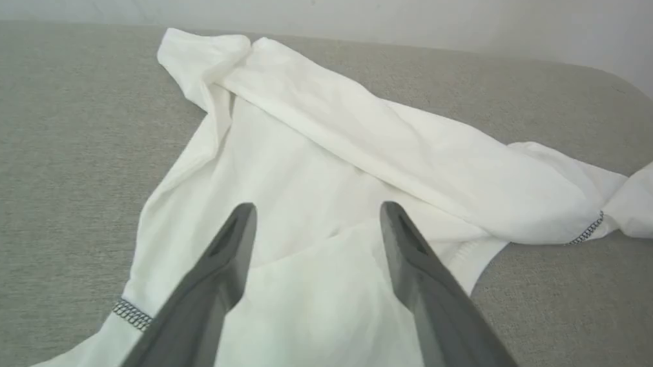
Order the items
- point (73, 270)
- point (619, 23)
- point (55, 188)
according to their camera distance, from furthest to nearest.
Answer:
1. point (619, 23)
2. point (55, 188)
3. point (73, 270)

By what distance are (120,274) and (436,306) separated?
0.181m

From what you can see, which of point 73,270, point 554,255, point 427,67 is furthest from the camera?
point 427,67

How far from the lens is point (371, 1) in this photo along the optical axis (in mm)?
488

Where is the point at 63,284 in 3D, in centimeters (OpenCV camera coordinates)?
(-14.4, 5.6, 17.4)

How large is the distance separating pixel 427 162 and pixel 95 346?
238 mm

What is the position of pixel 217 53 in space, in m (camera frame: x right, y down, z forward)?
(-0.104, -0.124, 0.298)

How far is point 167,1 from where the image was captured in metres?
0.451

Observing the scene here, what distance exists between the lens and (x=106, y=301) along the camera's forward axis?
6.85 inches

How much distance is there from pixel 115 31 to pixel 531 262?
1.486ft

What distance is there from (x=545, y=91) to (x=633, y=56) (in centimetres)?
50.3

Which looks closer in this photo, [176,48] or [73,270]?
[73,270]

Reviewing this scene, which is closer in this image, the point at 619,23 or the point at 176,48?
the point at 176,48

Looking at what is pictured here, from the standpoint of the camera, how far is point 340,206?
218 millimetres

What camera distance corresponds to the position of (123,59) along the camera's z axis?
0.971 feet

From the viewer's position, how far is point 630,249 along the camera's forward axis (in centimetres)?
26.4

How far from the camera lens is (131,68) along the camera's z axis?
288 millimetres

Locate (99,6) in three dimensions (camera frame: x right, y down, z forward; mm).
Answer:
(-334, -259, 443)

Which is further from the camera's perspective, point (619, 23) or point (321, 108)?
point (619, 23)

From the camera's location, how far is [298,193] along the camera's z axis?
8.72 inches

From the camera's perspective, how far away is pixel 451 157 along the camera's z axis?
25.8 cm

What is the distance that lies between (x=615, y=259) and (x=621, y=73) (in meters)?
0.705

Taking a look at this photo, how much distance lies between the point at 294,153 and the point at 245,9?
355 millimetres
